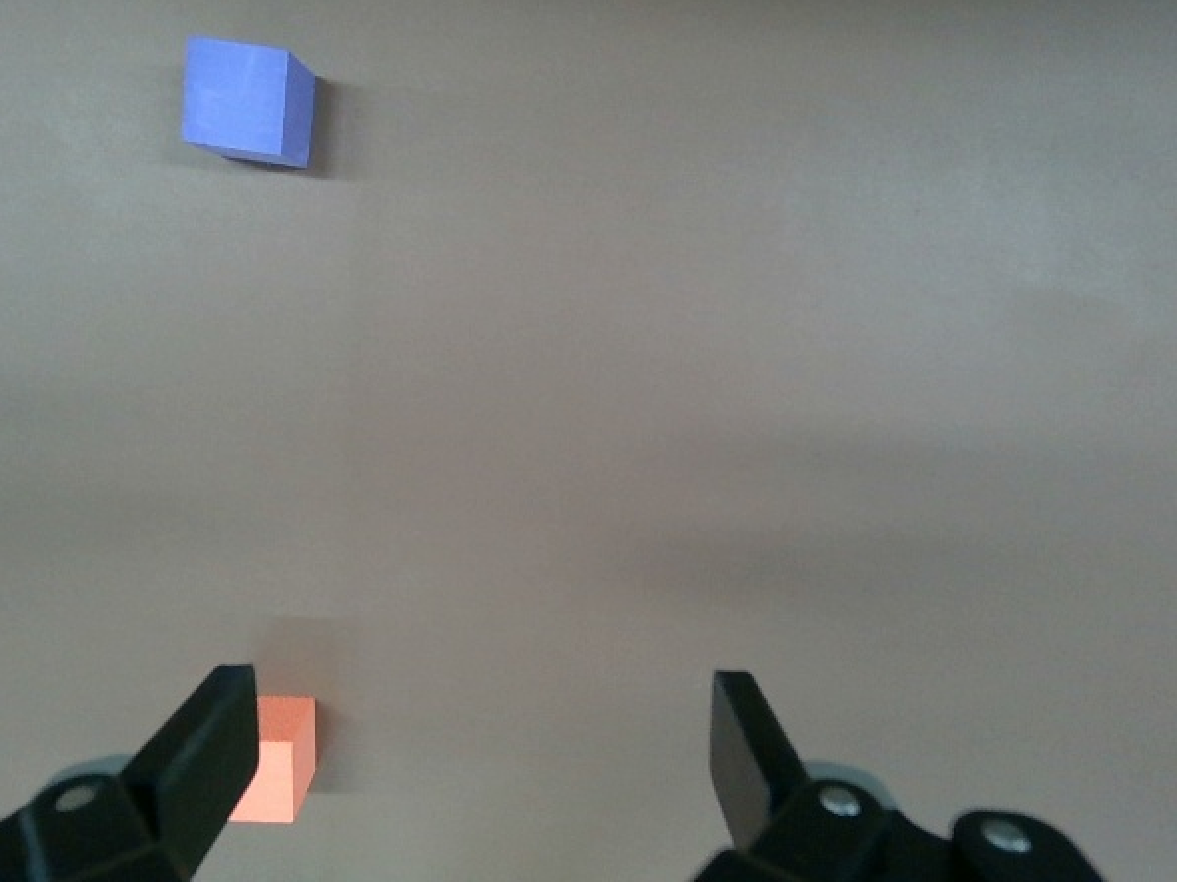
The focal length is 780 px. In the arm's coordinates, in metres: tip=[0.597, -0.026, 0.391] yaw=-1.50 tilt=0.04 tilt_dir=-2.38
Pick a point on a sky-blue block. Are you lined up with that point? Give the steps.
Sky-blue block: at (248, 92)
Going straight down, the gripper lands at: (507, 408)
Gap right in the image ≈ -0.148 m
Gap up in the image ≈ 0.201 m
Image right, in the arm's axes = (cos(yaw), sin(yaw)) = (cos(-1.50), sin(-1.50)) = (0.071, -0.997)
Image up, in the arm's axes = (-sin(yaw), cos(yaw)) = (0.997, 0.071)
Move = gap right × image right + gap up × image up = -0.148 × (0.071, -0.997) + 0.201 × (0.997, 0.071) = (0.190, 0.162) m
New position = tip + move = (0.597, -0.026) + (0.190, 0.162) = (0.787, 0.136) m
Length of the move = √(0.190² + 0.162²) = 0.250 m
Lined up (within 0.02 m)? 0.250 ≥ 0.02, so no
